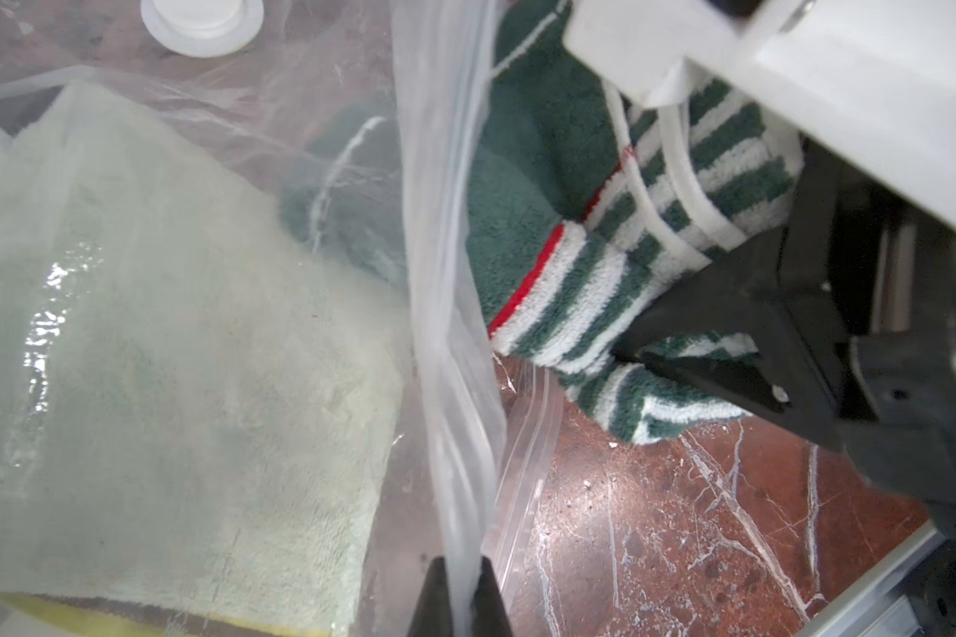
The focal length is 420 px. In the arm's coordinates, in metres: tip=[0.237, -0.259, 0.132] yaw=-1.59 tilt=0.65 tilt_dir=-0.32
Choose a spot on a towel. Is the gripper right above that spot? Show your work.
Towel: at (132, 416)
Going straight down, the gripper lands at: (408, 482)
Offset right in the image ≈ -0.104 m
Offset up in the image ≈ 0.032 m
Image right, in the arm's axes = (cos(yaw), sin(yaw)) = (cos(-1.59), sin(-1.59)) = (-0.019, -1.000)
Image up, in the arm's axes = (-sin(yaw), cos(yaw)) = (1.000, -0.019)
Move = offset right × image right + offset up × image up = -0.104 × (-0.019, -1.000) + 0.032 × (1.000, -0.019) = (0.034, 0.103) m
New position = tip + move = (0.237, -0.259) + (0.034, 0.103) = (0.271, -0.156) m
Length of the move = √(0.034² + 0.103²) = 0.108 m
Lined up (within 0.02 m)? 0.108 ≥ 0.02, so no
